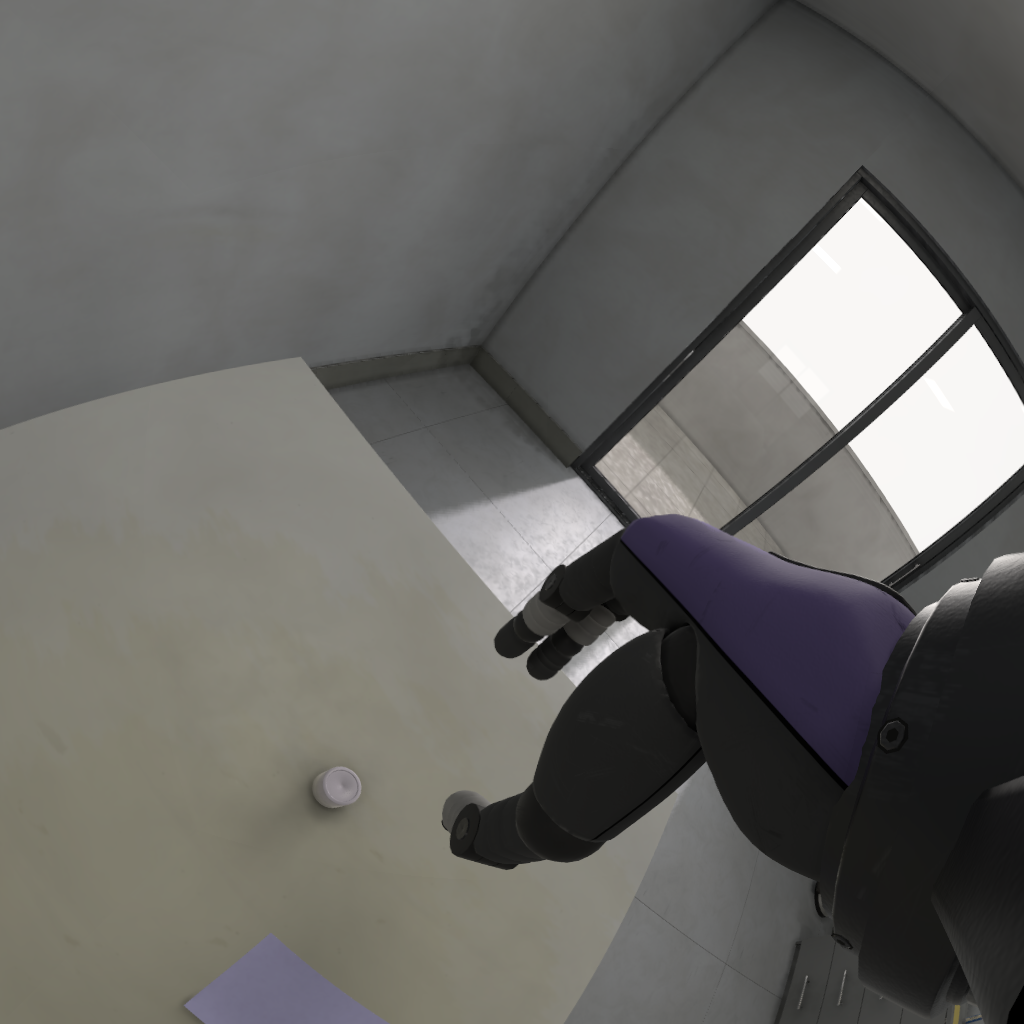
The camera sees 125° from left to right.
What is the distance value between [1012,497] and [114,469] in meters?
2.824

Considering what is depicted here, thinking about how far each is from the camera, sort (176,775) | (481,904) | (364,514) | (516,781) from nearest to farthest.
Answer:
(176,775) < (481,904) < (516,781) < (364,514)

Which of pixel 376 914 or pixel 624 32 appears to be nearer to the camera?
pixel 376 914

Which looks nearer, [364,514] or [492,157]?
[364,514]

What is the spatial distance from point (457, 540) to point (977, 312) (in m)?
2.413

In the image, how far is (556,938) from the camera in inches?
12.51

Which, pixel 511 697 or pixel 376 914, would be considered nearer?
pixel 376 914

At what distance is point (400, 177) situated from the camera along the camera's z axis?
107.5 centimetres

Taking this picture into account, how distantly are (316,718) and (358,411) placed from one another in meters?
1.577

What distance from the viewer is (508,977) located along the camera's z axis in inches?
10.65

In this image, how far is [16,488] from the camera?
262 millimetres

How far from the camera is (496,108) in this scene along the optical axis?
40.73 inches

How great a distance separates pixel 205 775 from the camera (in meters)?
0.264

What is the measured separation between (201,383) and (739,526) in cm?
219.7

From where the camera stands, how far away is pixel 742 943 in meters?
1.129

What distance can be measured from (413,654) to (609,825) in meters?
0.395

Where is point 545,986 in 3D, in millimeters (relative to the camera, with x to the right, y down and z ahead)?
(31, 442, 276)

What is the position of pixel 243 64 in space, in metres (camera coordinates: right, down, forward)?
(-0.513, -0.855, 0.492)

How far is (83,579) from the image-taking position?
27.9cm

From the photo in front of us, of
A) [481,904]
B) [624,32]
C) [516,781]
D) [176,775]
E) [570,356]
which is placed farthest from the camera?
[570,356]

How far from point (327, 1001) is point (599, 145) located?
233.4 centimetres

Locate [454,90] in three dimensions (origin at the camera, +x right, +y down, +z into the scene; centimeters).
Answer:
(-15.4, -112.5, 88.9)

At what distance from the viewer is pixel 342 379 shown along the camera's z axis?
1.740m
